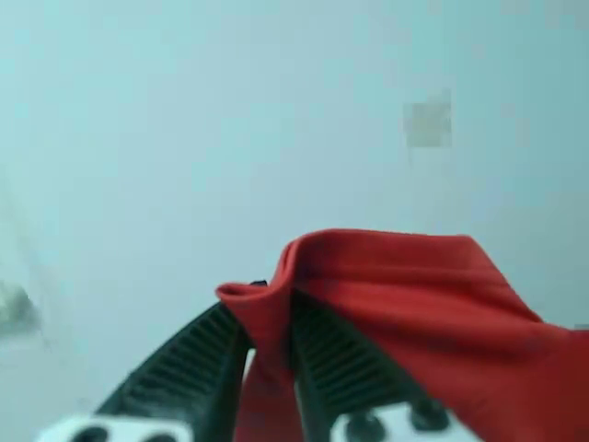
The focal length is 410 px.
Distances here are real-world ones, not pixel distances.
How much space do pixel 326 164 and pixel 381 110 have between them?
9.5cm

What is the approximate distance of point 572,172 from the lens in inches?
21.50

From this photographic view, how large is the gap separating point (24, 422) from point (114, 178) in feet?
1.24

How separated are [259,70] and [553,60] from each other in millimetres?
363

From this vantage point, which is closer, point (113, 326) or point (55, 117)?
point (55, 117)

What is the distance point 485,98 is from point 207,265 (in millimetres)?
412

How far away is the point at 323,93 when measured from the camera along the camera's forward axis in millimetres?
510

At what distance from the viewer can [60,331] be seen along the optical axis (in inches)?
21.75

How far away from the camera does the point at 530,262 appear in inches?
22.54

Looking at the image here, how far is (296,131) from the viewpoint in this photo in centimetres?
51.7

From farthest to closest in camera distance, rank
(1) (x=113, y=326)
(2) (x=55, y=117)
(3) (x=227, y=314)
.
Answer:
(1) (x=113, y=326) → (2) (x=55, y=117) → (3) (x=227, y=314)

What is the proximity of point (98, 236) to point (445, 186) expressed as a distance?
1.479ft

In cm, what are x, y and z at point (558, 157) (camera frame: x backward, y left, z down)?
(-54.1, -34.4, -8.4)

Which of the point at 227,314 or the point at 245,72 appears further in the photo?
the point at 245,72

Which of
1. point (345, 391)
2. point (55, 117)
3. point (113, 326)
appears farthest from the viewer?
point (113, 326)

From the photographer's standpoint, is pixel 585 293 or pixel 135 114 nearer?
pixel 135 114

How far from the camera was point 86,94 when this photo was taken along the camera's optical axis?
489 mm

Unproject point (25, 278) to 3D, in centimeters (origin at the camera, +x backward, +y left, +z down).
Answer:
(-53.3, 34.2, 7.3)

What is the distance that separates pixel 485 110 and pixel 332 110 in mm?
193

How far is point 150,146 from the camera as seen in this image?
50.8cm

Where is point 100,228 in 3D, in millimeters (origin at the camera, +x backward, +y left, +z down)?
(-525, 242, 9)

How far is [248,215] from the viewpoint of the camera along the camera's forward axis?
1.757 feet

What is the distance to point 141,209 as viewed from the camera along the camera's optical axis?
523 mm
